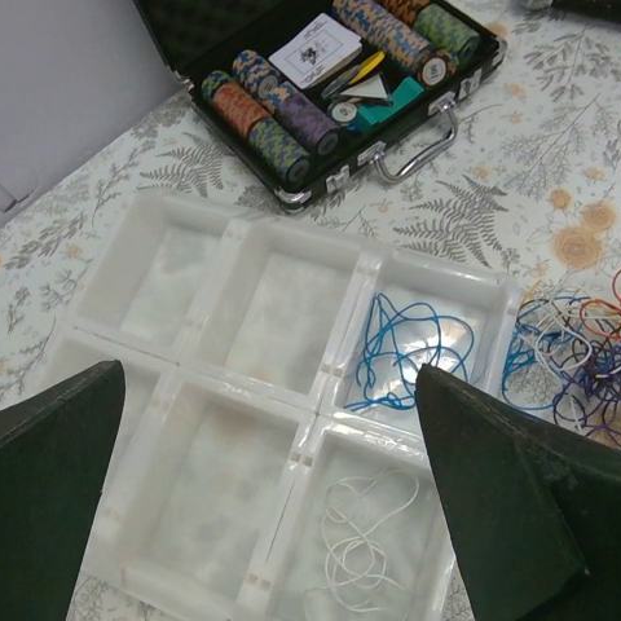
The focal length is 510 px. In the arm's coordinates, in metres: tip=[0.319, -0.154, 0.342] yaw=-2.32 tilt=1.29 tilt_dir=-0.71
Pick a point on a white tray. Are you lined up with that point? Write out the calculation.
White tray: at (230, 311)
Spot straight below the gripper: (322, 475)
Offset right in the picture ≈ -0.080 m
Offset up in the picture ≈ 0.144 m
Picture right, in the arm's axes = (cos(yaw), sin(yaw)) = (cos(-2.32), sin(-2.32)) = (-0.681, -0.732)
Picture up, in the arm's axes = (-sin(yaw), cos(yaw)) = (0.732, -0.681)
Move = offset right · picture right + offset up · picture up = -0.080 · (-0.681, -0.732) + 0.144 · (0.732, -0.681) = (0.160, -0.040) m
Goal = tip + move = (0.319, -0.154) + (0.160, -0.040) = (0.479, -0.194) m
Distance to move = √(0.160² + (-0.040)²) = 0.165 m
Lined up (within 0.02 m)? 0.165 ≥ 0.02, so no
